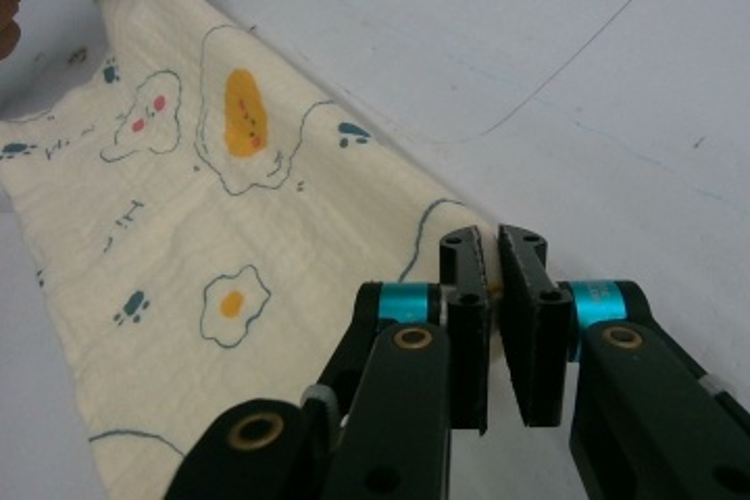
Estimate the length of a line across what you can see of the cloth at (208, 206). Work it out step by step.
True size ≈ 14.5 cm
Opposite edges: (67, 360), (317, 88)
Size in the image = √((317 - 67)² + (360 - 88)²) = 369 px
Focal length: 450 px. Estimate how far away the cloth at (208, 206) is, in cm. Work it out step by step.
Distance from the camera = focal length × true size / size in the image = 450 × 14.5 / 369 = 17.7 cm
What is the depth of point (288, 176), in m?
0.176
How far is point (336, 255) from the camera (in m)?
0.148
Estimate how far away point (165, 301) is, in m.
0.170
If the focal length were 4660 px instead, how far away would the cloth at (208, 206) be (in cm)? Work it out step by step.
Distance from the camera = focal length × true size / size in the image = 4660 × 14.5 / 369 = 183.1 cm
